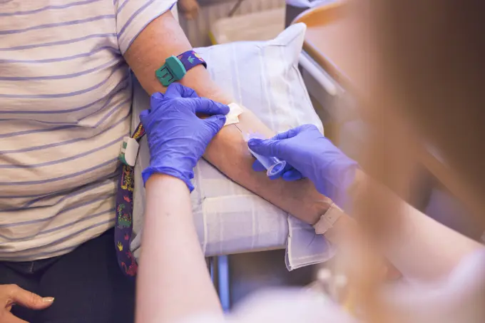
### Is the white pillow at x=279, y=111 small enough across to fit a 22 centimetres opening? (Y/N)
N.

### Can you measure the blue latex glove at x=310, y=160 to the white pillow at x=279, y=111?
18.7 centimetres.

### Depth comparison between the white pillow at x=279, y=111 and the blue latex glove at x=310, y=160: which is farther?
The white pillow.

